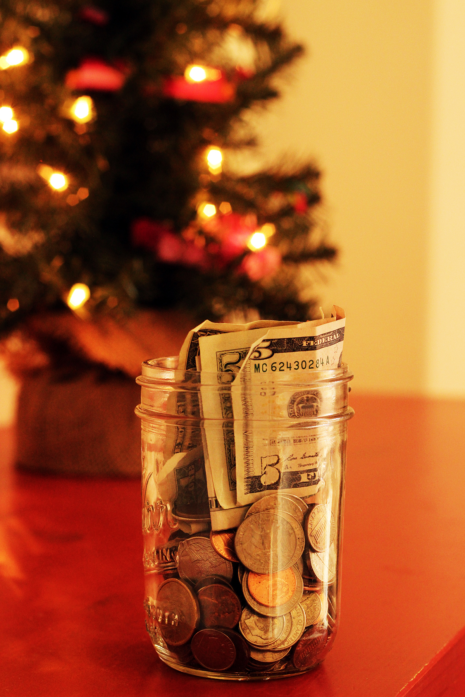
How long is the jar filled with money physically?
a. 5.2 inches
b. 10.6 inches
a
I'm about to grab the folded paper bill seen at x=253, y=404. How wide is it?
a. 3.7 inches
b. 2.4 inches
b
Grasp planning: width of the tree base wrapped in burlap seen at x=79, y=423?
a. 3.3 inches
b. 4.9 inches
a
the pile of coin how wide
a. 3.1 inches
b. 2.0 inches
a
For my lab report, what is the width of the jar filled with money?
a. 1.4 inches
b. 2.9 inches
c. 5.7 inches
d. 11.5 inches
b
